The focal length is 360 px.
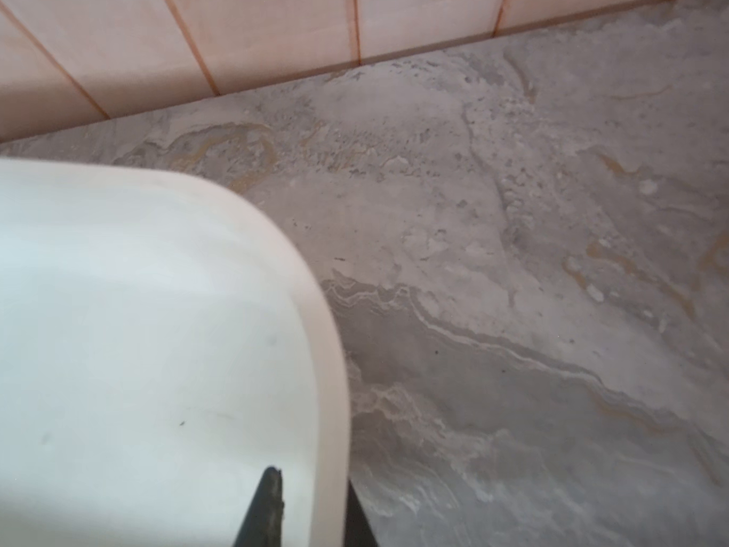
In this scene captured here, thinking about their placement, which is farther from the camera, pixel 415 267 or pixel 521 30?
pixel 521 30

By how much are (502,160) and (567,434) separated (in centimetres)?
9.7

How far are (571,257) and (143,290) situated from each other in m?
0.164

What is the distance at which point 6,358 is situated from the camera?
0.407 ft

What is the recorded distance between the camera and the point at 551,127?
16.0 cm

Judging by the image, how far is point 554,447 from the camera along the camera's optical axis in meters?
0.127

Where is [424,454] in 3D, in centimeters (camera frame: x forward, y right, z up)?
(12.8, 2.0, -5.9)

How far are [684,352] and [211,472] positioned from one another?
165 mm

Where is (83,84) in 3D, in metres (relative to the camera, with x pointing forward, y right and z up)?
(0.175, -0.152, 0.096)

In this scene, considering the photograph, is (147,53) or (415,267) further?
(147,53)

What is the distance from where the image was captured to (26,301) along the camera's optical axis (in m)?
0.129

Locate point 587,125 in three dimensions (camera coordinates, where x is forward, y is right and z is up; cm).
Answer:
(15.9, 8.6, 5.5)

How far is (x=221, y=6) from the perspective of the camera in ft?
0.504

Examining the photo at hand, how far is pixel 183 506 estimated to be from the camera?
4.63 inches

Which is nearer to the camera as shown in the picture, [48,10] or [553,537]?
[553,537]

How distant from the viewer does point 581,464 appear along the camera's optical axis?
12.6 centimetres

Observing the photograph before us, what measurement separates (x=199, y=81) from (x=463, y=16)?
0.133 meters

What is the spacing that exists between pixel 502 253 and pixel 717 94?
0.318 feet

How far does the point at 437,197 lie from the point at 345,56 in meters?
0.087

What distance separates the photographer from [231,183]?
16.2 centimetres

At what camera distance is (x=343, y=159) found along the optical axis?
0.162 m
